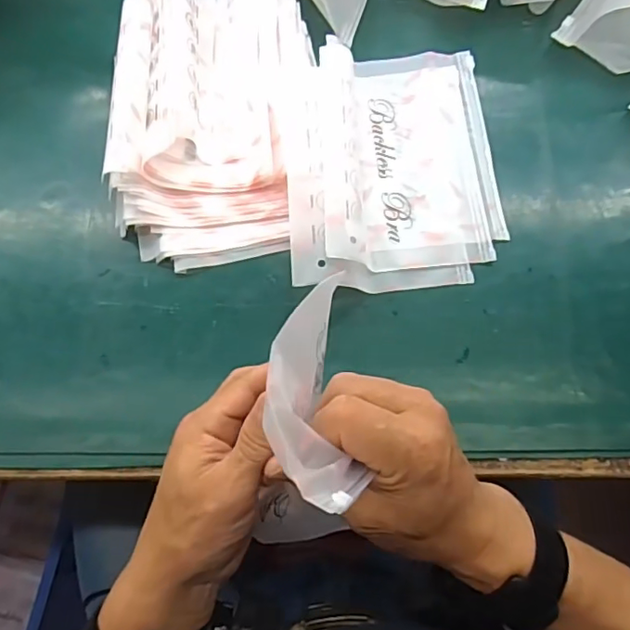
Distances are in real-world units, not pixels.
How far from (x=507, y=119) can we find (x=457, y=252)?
0.462 feet

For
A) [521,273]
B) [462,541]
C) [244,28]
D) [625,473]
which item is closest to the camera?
[462,541]

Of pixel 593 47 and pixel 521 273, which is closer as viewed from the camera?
pixel 521 273

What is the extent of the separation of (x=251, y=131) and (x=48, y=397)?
10.33 inches

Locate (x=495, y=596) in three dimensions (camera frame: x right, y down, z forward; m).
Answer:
(0.099, 0.155, 0.301)

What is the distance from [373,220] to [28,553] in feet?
3.330

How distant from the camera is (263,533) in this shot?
35.9 cm

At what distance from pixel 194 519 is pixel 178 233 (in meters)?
0.237

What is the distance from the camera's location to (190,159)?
0.455 m

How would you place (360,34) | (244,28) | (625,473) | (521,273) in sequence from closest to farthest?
(625,473) < (521,273) < (244,28) < (360,34)

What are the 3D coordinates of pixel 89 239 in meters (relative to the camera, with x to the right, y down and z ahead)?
(-0.184, -0.061, 0.443)

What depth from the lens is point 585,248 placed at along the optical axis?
43.6cm

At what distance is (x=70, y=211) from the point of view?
1.484ft

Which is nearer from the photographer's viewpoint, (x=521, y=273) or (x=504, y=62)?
(x=521, y=273)

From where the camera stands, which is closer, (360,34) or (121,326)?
(121,326)

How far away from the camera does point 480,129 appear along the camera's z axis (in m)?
0.469

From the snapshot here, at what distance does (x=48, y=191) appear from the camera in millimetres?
458

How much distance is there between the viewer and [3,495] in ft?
3.428

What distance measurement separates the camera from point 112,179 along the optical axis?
1.388 feet

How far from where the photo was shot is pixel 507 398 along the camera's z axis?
1.315ft

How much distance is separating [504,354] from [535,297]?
2.19 inches

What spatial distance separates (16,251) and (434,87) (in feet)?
1.251

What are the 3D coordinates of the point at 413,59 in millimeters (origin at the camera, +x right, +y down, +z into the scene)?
(88, -229, 489)
